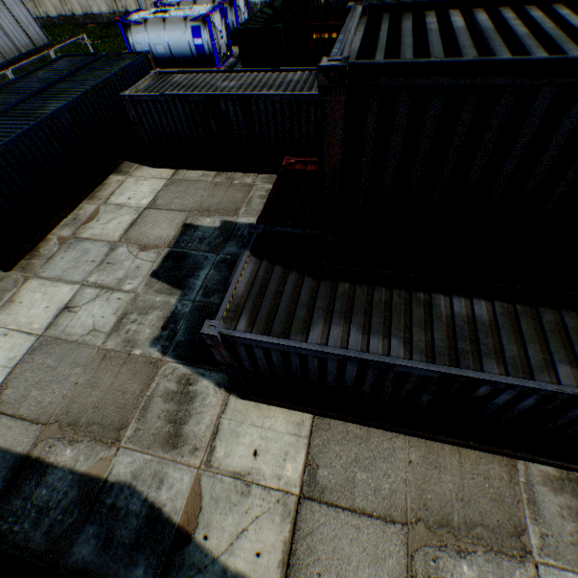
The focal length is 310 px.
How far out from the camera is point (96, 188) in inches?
525

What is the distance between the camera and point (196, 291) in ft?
30.2

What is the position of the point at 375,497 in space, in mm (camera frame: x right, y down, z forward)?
(1606, 3890, 5725)

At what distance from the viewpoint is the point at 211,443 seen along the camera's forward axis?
653cm

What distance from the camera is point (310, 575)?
5119mm

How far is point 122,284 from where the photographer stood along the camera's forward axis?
9657 millimetres

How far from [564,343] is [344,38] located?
191 inches

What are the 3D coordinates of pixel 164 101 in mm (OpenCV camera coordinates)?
(-4708, -7075, 11562)

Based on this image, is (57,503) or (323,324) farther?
(57,503)

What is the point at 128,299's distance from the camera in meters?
9.24

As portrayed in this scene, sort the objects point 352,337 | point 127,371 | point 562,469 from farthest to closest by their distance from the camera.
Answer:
1. point 127,371
2. point 562,469
3. point 352,337

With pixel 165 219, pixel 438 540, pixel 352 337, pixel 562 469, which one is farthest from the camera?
pixel 165 219

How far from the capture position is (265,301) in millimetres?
5141

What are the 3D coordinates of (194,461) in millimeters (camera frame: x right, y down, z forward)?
(-1977, 3583, 6338)

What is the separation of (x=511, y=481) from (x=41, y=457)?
956cm

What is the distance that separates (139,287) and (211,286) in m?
2.31

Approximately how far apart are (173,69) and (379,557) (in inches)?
1158

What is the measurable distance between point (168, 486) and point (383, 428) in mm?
4527

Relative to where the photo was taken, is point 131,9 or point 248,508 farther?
point 131,9

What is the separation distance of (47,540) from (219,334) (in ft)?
17.7

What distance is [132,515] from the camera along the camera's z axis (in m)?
5.84

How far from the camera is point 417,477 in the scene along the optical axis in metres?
5.86

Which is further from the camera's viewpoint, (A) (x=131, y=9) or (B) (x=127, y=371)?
(A) (x=131, y=9)
